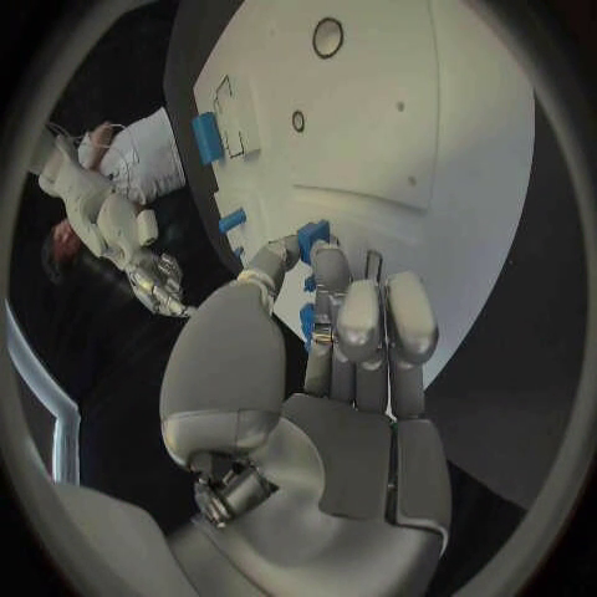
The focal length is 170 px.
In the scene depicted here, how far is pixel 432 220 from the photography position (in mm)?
72

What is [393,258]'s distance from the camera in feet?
0.322

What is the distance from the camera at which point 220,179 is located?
25.0 cm

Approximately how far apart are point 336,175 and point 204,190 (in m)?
0.413

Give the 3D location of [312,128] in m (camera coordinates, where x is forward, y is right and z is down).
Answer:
(0.090, 0.008, -0.090)

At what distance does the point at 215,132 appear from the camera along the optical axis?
17.5 centimetres

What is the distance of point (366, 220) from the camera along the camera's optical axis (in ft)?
0.336

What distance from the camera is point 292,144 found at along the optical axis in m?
0.108

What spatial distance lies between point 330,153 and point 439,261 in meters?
0.086

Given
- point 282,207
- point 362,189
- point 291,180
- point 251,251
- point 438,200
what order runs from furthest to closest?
point 251,251
point 282,207
point 291,180
point 362,189
point 438,200

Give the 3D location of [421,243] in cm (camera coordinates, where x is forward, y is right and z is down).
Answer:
(8.2, 7.1, -2.6)

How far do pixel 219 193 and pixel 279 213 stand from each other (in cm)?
18.3

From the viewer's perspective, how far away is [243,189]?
205 millimetres

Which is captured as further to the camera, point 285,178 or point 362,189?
point 285,178

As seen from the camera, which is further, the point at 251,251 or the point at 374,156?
the point at 251,251

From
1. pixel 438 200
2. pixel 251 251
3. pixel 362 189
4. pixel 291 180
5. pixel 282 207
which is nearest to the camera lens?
pixel 438 200

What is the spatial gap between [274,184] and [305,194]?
0.046 m

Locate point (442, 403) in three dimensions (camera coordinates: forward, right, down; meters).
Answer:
(0.121, 0.144, 0.086)

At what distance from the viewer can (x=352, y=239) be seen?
117mm

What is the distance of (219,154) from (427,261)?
26.9 cm

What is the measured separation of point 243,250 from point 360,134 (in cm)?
25.2

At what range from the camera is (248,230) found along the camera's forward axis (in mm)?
238

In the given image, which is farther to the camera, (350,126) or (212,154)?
(212,154)
